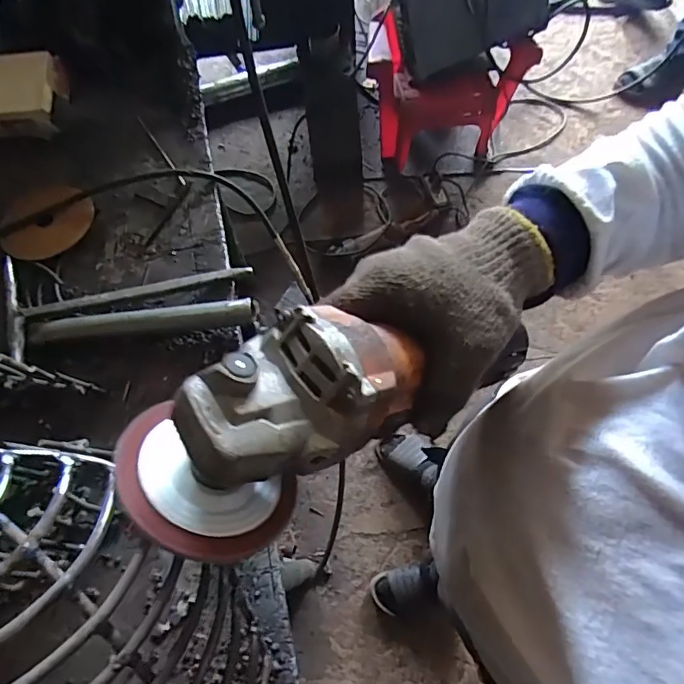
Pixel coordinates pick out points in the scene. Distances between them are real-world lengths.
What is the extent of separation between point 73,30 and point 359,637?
4.015 ft

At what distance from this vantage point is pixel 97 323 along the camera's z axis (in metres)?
0.436

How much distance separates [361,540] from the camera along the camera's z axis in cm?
121.3

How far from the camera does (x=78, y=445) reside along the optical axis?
1.212 feet

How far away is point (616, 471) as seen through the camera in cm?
25.7

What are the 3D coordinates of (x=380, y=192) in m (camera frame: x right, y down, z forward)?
(0.120, -0.471, 1.596)

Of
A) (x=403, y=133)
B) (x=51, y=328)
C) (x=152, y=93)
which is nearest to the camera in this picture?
(x=51, y=328)

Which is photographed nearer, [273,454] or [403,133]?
[273,454]

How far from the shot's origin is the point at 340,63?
4.749 ft

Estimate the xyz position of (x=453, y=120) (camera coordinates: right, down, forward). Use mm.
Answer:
(326, -650, 1495)

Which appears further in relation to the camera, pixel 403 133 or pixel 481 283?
pixel 403 133

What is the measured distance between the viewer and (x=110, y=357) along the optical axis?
1.450ft

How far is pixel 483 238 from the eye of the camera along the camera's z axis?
29.2 cm

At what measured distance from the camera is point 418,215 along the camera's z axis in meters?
1.499

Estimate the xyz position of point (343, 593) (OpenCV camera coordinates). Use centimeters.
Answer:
(0.1, 60.2, 117.2)

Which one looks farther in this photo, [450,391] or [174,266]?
[174,266]

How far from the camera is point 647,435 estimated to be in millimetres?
258

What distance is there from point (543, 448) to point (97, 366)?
36.9cm

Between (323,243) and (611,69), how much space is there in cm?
119.9

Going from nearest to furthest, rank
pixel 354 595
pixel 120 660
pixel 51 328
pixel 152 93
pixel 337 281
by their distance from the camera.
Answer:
pixel 120 660 → pixel 51 328 → pixel 152 93 → pixel 354 595 → pixel 337 281

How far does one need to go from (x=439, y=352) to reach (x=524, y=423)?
0.286 ft

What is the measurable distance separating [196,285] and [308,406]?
0.277 meters

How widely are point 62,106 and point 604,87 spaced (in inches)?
70.15
